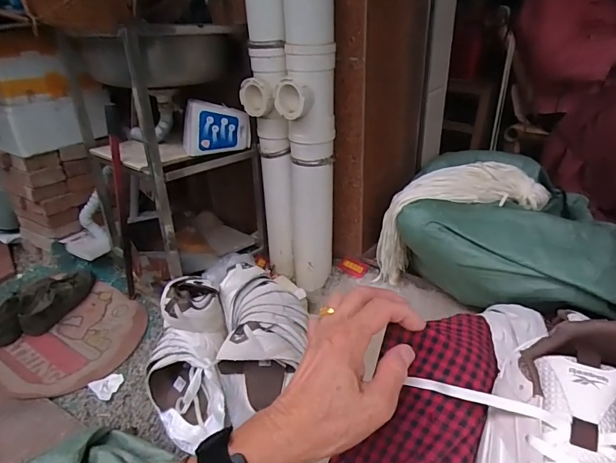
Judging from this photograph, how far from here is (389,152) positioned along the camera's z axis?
1.111 meters

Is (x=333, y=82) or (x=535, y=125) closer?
(x=333, y=82)

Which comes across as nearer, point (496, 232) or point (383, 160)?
point (496, 232)

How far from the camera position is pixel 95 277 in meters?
1.356

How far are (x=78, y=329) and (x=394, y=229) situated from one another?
0.921 metres

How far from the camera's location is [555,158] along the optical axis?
3.943ft

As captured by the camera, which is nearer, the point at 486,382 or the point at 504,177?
the point at 486,382

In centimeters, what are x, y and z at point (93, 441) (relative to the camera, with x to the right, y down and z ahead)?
(-39.2, 38.4, 75.2)

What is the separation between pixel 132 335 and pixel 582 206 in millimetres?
1263

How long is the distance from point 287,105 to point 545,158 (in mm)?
799

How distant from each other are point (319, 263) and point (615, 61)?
91.8 cm

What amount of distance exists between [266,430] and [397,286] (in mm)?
890

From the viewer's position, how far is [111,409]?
0.936 m

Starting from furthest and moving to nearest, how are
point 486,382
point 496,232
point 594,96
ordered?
point 594,96
point 496,232
point 486,382

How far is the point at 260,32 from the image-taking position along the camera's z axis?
96.6 cm

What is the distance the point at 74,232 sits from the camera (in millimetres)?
1448

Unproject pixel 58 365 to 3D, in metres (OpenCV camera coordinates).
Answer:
(-0.644, 0.347, 1.063)

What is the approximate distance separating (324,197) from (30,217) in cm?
103.6

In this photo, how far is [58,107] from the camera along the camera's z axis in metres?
1.256

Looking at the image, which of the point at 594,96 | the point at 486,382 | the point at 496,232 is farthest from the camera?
the point at 594,96

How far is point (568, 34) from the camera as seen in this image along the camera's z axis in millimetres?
1078

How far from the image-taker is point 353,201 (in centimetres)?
114.0

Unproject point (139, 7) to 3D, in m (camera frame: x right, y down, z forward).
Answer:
(-0.502, -0.665, 1.223)
